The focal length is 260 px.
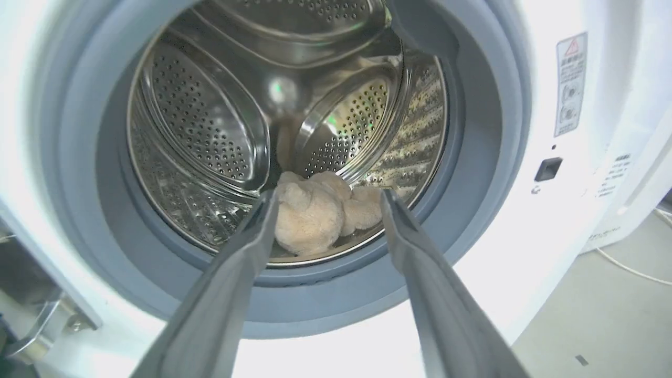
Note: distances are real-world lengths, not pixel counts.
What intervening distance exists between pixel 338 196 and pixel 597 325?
26.98 inches

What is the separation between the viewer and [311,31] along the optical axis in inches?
17.95

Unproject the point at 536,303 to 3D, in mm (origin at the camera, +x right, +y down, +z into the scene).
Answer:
(282, 167, 342)

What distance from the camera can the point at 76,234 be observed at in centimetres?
15.8

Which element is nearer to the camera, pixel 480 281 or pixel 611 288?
pixel 480 281

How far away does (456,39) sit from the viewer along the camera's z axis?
0.179 metres

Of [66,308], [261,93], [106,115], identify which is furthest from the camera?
[261,93]

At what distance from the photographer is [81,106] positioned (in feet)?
0.407

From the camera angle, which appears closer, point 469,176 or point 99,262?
point 99,262

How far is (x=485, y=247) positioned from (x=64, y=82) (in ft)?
1.160

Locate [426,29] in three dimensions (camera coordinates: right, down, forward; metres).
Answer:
(0.070, -0.113, 0.188)

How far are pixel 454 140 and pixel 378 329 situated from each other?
0.235m

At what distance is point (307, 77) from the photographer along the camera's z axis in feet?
1.657

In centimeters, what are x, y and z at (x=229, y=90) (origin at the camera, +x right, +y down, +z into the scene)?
(-19.4, -17.4, 48.6)

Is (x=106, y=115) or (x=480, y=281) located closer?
(x=106, y=115)

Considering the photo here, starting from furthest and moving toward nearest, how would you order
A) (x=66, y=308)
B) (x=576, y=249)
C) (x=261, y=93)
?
(x=261, y=93) > (x=576, y=249) > (x=66, y=308)

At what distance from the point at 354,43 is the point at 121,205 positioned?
0.460 m

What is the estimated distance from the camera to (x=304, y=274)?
1.071 ft

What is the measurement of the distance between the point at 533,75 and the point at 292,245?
35.2 centimetres

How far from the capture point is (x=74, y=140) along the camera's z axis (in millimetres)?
131

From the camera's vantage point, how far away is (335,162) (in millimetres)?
625

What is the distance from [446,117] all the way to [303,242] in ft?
0.879

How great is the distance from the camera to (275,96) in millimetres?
511
